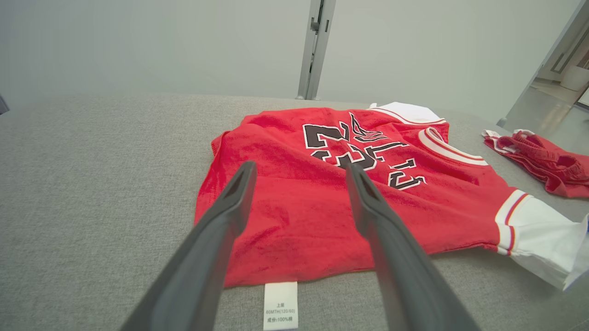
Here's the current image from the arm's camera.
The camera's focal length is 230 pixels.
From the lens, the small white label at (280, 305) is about 16.9 centimetres away.
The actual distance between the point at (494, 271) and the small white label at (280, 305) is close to 22.1 centimetres.
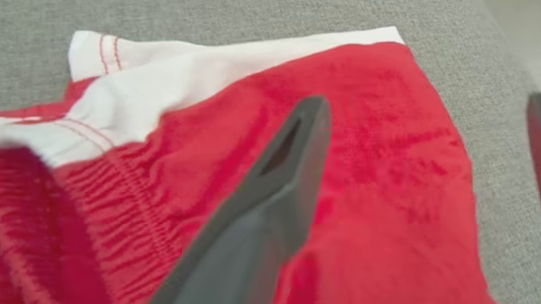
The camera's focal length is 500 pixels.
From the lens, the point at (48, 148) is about 15.8 centimetres away.
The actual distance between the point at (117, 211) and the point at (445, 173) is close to 11.0 centimetres.
